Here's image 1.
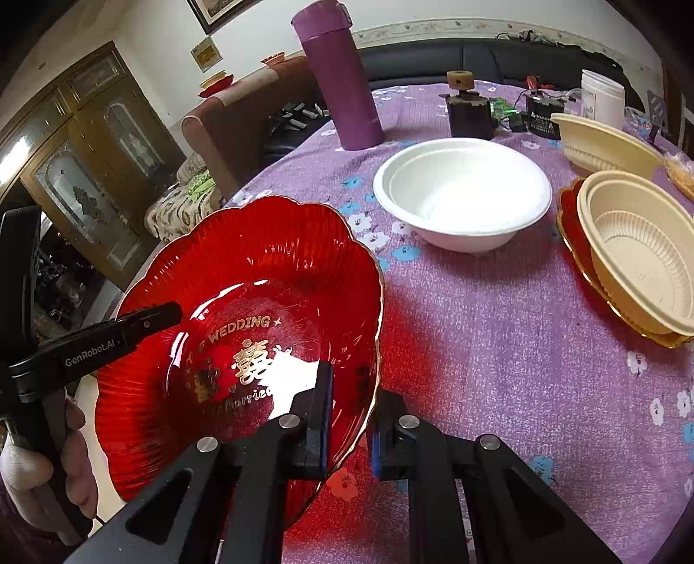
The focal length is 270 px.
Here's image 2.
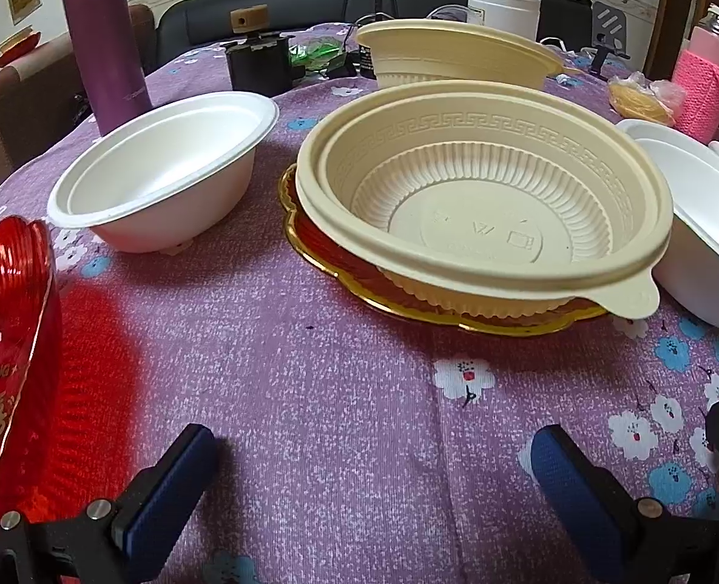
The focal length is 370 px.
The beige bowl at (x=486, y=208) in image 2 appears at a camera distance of 16 centimetres.
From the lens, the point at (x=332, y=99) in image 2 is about 28 centimetres away.
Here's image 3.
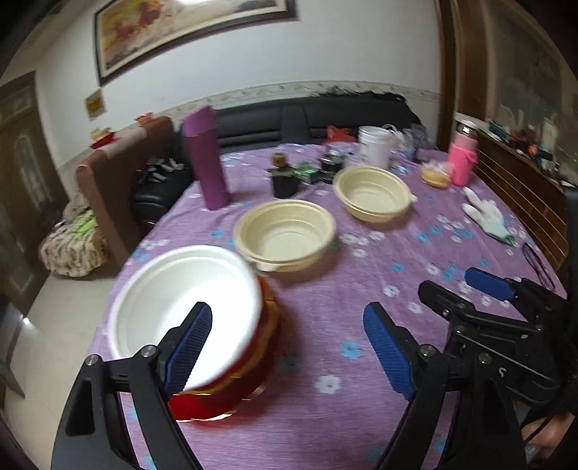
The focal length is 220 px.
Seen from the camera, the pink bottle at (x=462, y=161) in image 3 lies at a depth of 42 centimetres.
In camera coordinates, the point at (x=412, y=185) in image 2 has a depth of 17 centimetres.
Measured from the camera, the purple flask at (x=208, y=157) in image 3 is 39 centimetres away.
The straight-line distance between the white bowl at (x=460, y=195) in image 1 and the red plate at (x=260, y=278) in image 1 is 18 centimetres.
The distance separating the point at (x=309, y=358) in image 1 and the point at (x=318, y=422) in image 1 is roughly 7 centimetres.
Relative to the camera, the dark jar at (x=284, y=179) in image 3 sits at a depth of 45 centimetres.
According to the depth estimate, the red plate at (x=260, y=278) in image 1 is 19 centimetres from the camera.
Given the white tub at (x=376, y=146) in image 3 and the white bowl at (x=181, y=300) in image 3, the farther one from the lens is the white tub.
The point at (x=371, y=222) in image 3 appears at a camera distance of 38 centimetres.
